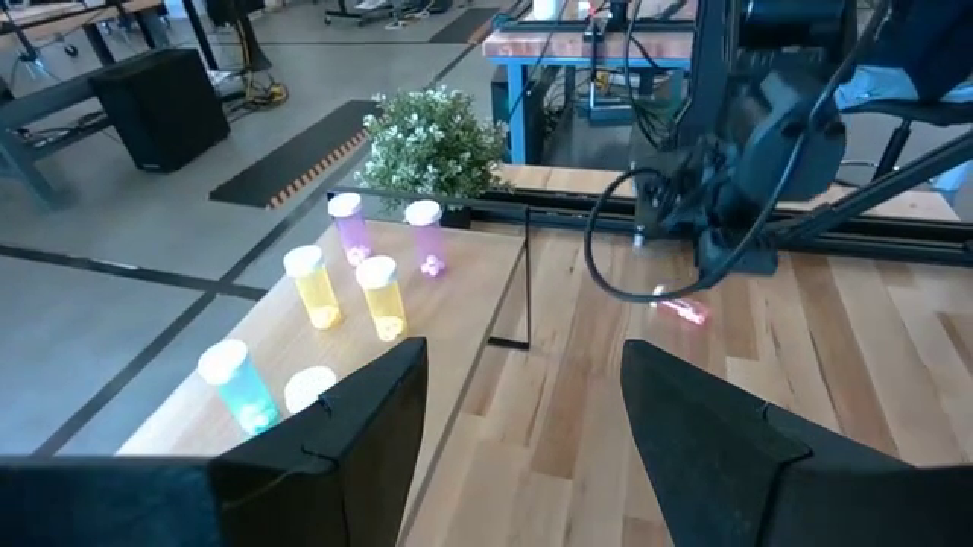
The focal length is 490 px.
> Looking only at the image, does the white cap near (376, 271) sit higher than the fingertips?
Yes.
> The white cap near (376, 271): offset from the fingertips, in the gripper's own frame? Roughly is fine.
Move the gripper 3 inches to the left, 2 inches down and 8 inches forward.
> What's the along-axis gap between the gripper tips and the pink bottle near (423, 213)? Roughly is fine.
11 inches.
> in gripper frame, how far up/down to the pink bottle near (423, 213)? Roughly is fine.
Down 1 inch.
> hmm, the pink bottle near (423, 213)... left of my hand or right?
Left.
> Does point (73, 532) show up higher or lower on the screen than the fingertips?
Point (73, 532) is lower in the shot.
